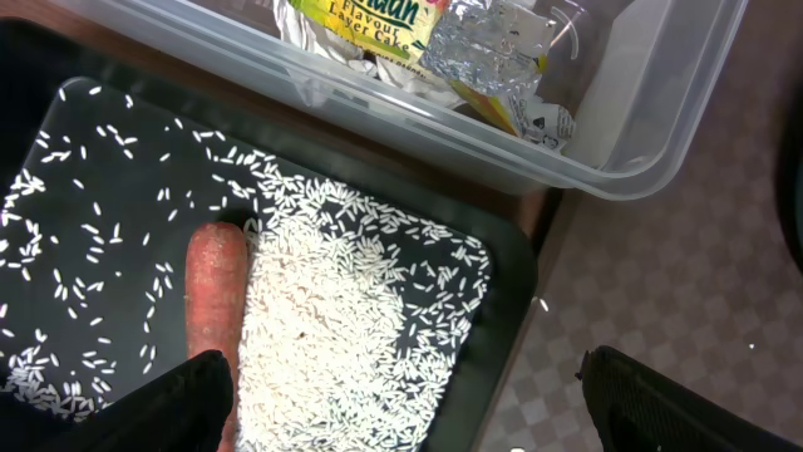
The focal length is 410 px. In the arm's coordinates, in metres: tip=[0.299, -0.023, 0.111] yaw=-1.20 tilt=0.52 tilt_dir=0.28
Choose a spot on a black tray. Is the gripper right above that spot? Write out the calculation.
Black tray: at (43, 60)
Where the gripper would land: (390, 305)
Gap right in the picture ≈ -0.177 m
Gap up in the picture ≈ 0.122 m
Picture right, in the arm's axes = (cos(yaw), sin(yaw)) = (cos(-1.20), sin(-1.20)) = (0.362, -0.932)
Picture up, in the arm's axes = (-sin(yaw), cos(yaw)) = (0.932, 0.362)
Move = gap right * picture right + gap up * picture up = -0.177 * (0.362, -0.932) + 0.122 * (0.932, 0.362) = (0.050, 0.209) m
Target = tip + move = (0.299, -0.023) + (0.050, 0.209) = (0.349, 0.186) m
Distance to move = sqrt(0.050^2 + 0.209^2) = 0.215 m
Lined up (within 0.02 m)? 0.215 >= 0.02, so no
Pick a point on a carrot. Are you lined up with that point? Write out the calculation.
Carrot: at (216, 276)
Where the gripper would land: (390, 305)
Gap right in the picture ≈ -0.080 m
Gap up in the picture ≈ 0.016 m
Picture right, in the arm's axes = (cos(yaw), sin(yaw)) = (cos(-1.20), sin(-1.20)) = (0.362, -0.932)
Picture up, in the arm's axes = (-sin(yaw), cos(yaw)) = (0.932, 0.362)
Move = gap right * picture right + gap up * picture up = -0.080 * (0.362, -0.932) + 0.016 * (0.932, 0.362) = (-0.014, 0.080) m
Target = tip + move = (0.299, -0.023) + (-0.014, 0.080) = (0.285, 0.057) m
Distance to move = sqrt((-0.014)^2 + 0.080^2) = 0.081 m
Lined up (within 0.02 m)? 0.081 >= 0.02, so no
